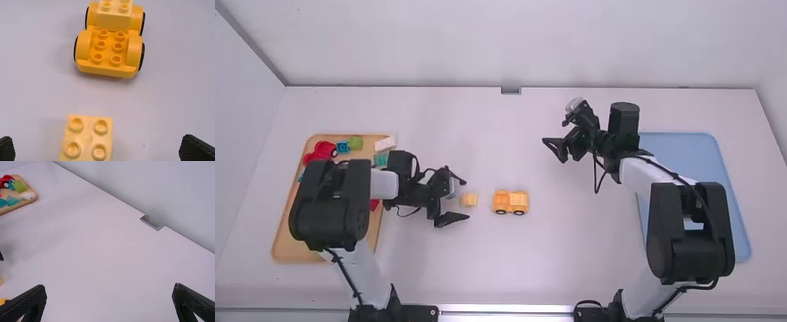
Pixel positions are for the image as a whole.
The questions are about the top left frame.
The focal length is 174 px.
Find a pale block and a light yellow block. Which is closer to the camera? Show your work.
Pale block: pixel (87, 152), depth ≈ 10.1 cm
Light yellow block: pixel (115, 13), depth ≈ 15.7 cm
Comparison: 10.1 < 15.7
Closer: pale block
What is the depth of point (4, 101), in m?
0.15
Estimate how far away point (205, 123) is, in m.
0.14
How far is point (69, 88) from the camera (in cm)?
15.6
